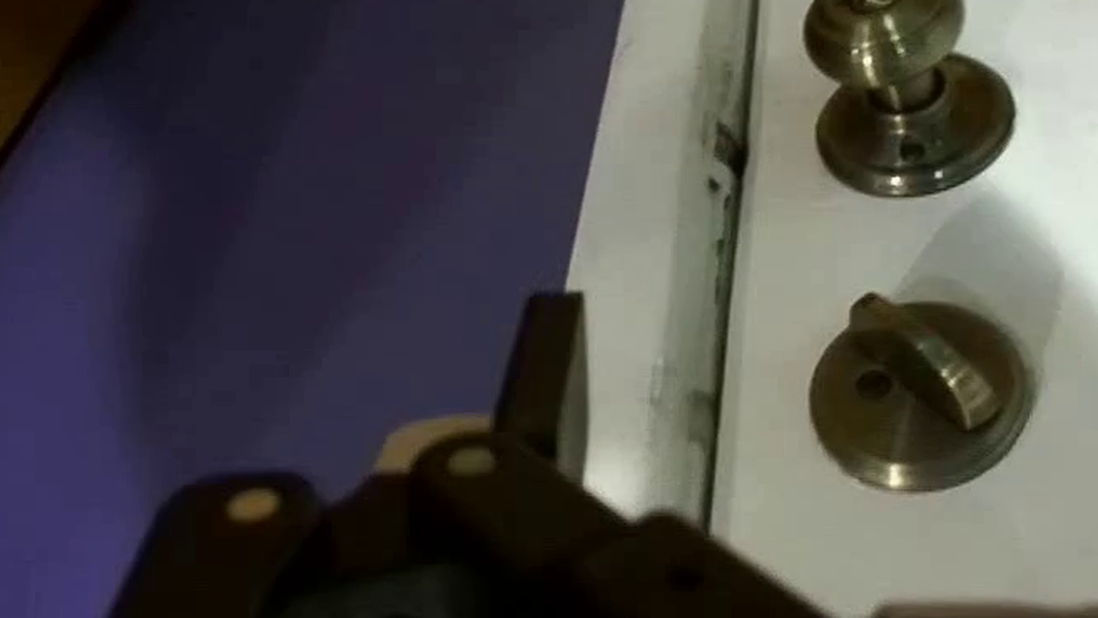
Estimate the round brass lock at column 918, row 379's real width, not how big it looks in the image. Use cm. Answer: 6.0 centimeters
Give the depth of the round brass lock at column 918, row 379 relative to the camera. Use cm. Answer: 33.8 centimeters
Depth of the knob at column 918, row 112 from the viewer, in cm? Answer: 40.8 centimeters
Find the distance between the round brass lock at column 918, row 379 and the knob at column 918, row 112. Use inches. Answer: 4.1 inches
